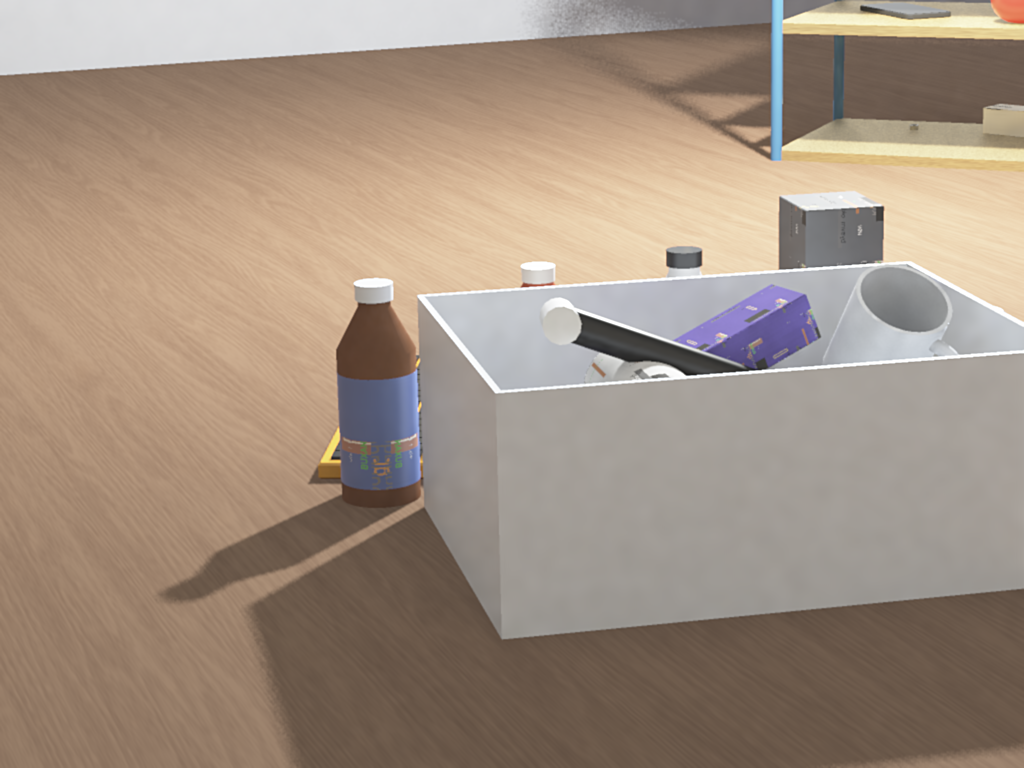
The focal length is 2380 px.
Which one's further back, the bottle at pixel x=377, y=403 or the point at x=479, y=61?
point at x=479, y=61
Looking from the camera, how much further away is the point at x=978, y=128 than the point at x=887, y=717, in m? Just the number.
2.10
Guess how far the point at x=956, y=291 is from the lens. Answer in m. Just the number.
1.80
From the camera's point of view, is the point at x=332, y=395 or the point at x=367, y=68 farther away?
point at x=367, y=68
